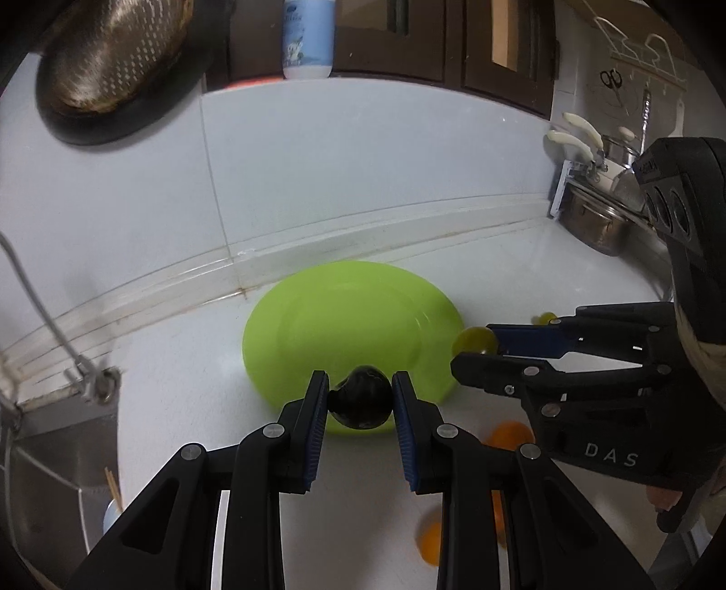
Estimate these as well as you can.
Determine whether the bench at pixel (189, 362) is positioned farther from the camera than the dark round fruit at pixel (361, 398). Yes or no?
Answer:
yes
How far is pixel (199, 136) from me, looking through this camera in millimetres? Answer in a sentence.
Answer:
The camera sees pixel (199, 136) at a depth of 211 mm.
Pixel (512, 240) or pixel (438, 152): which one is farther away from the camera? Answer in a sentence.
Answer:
Comparing pixel (512, 240) with pixel (438, 152), the object at greater depth is pixel (512, 240).
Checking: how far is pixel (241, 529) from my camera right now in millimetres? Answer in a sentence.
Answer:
From the viewpoint of this photo, pixel (241, 529) is 41 mm away.
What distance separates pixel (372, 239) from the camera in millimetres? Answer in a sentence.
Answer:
The distance between the camera and pixel (372, 239) comes out to 387 mm.
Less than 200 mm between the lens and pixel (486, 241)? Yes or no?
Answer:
no
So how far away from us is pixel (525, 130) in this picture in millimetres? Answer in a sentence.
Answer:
The distance from the camera to pixel (525, 130) is 392 mm.
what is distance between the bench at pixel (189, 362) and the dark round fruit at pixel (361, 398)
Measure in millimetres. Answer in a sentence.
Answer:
The bench at pixel (189, 362) and the dark round fruit at pixel (361, 398) are 231 mm apart.
